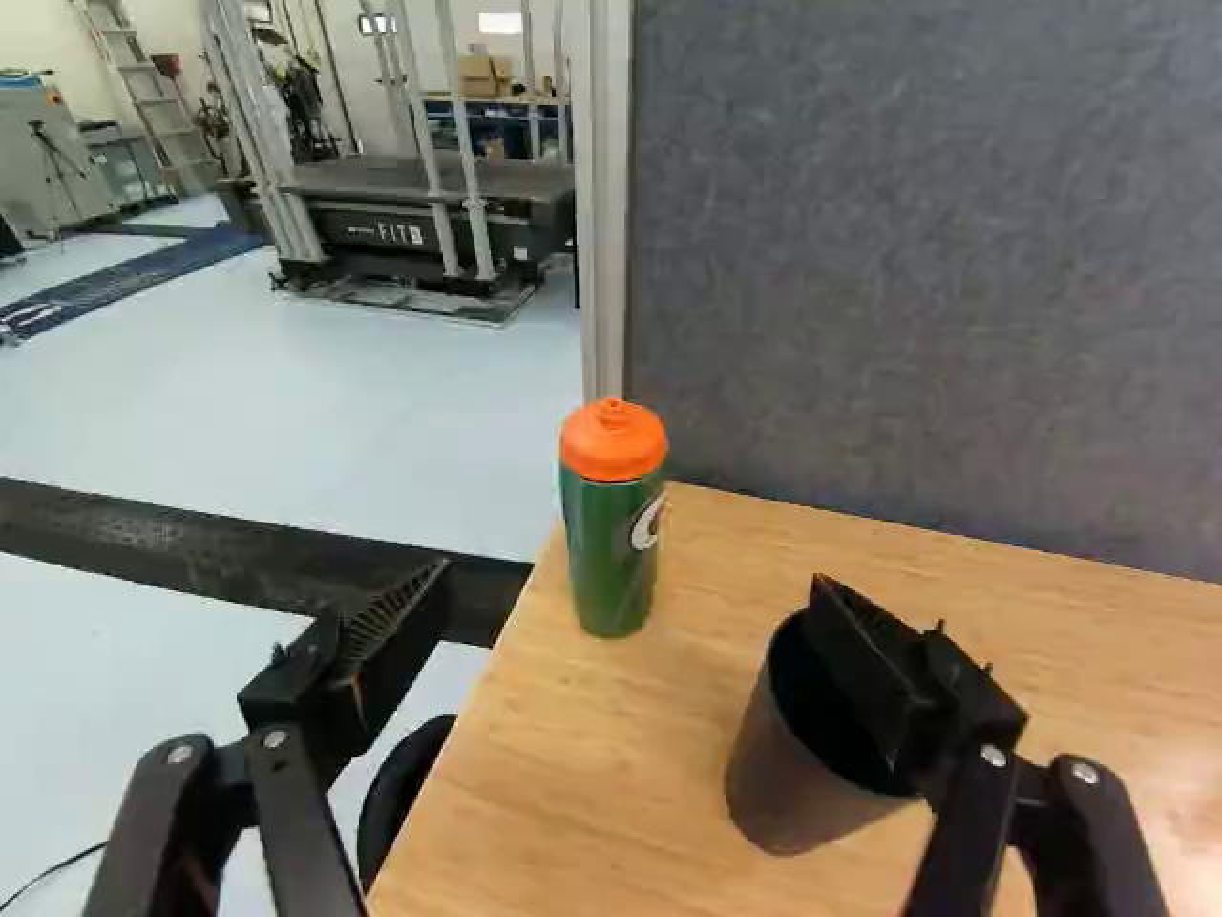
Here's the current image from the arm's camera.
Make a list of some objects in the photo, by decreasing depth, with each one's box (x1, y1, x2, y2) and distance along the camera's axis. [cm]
ladder: [71, 0, 220, 197]; 473.2 cm
cardboard box: [458, 53, 512, 97]; 406.4 cm
black treadmill: [221, 151, 575, 296]; 239.7 cm
green bottle: [559, 397, 668, 636]; 27.9 cm

